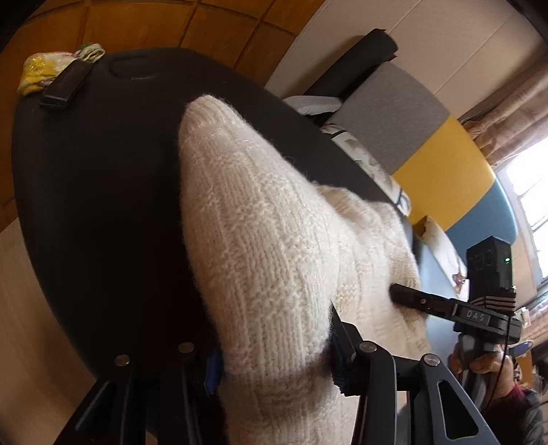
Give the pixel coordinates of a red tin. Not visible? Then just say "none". none
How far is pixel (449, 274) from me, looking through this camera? Roughly 68.5 centimeters.
